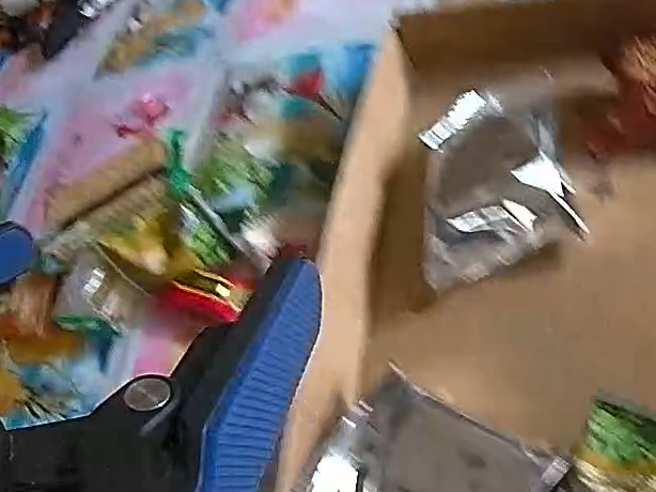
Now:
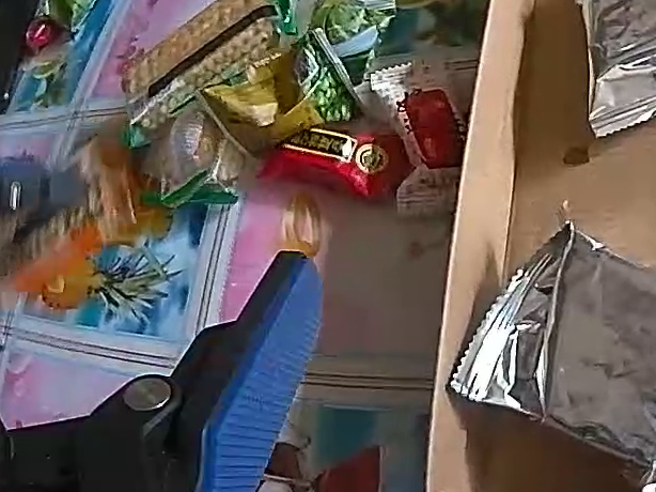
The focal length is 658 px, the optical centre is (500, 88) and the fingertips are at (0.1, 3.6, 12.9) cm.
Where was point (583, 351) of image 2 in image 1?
[405, 480]
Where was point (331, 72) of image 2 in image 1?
[210, 225]
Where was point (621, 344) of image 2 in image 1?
[440, 475]
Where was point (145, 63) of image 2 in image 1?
[64, 200]
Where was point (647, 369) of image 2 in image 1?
out of view
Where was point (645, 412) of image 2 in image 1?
out of view
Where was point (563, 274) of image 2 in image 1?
[392, 416]
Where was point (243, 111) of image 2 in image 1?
[132, 258]
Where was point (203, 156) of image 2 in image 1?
[95, 297]
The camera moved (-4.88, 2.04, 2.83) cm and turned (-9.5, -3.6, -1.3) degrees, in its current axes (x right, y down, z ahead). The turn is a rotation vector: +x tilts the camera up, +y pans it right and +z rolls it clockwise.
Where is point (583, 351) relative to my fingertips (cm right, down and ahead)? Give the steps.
Same point in image 1: (405, 480)
Lens distortion: too large to triangulate
Depth by eye ≈ 19.0 cm
Right of the camera ≈ 2.6 cm
Down from the camera ≈ 8.1 cm
From the fingertips = (right, down, depth) - fingertips = (2.6, 8.1, 19.0) - (0.1, 3.6, 12.9) = (2.5, 4.5, 6.1) cm
Between the fingers? no
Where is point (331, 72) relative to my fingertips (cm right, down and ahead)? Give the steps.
Same point in image 1: (210, 225)
Lens distortion: too large to triangulate
Depth by eye ≈ 28.0 cm
Right of the camera ≈ -7.4 cm
Down from the camera ≈ -0.7 cm
From the fingertips = (right, down, depth) - fingertips = (-7.4, -0.7, 28.0) - (0.1, 3.6, 12.9) = (-7.5, -4.3, 15.1) cm
Between the fingers? no
